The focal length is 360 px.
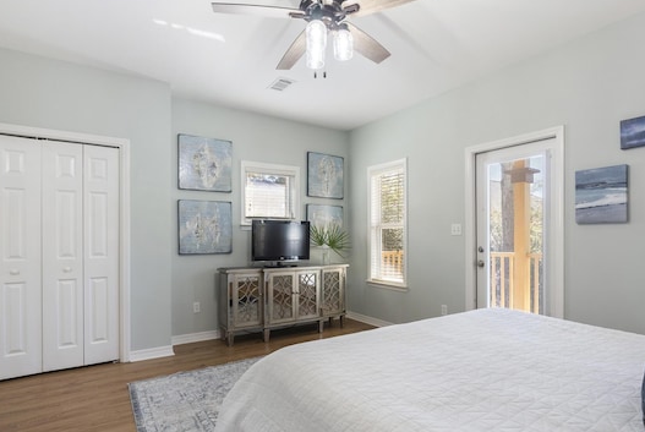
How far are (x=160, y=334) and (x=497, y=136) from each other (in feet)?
12.2

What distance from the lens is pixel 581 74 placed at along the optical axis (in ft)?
9.48

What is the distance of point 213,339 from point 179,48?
294 cm

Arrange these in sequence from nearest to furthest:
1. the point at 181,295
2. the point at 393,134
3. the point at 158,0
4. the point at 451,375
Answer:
the point at 451,375 → the point at 158,0 → the point at 181,295 → the point at 393,134

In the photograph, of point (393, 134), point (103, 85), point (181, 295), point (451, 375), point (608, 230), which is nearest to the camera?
point (451, 375)

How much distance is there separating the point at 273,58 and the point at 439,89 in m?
1.80

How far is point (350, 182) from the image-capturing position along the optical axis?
17.0ft

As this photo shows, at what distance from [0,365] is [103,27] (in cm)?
274

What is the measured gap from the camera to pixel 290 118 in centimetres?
464

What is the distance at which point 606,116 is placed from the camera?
2.75 meters

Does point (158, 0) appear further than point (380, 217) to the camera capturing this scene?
No

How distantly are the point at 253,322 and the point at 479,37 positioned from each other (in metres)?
3.34

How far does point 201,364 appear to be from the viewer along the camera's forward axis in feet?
10.3

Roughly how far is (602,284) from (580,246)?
0.31 meters

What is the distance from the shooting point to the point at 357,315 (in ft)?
16.2

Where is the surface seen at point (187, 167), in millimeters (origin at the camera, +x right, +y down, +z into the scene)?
(-1492, -535, 3908)

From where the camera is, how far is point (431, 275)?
3962mm

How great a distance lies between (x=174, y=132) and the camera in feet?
12.8

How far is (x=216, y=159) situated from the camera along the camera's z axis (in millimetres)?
4090

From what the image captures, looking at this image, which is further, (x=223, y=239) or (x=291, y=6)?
(x=223, y=239)

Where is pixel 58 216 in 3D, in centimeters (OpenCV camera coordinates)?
(-229, 0, 298)

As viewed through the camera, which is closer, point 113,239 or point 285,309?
point 113,239

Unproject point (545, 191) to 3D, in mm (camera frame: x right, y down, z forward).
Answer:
(1854, -197, 3117)
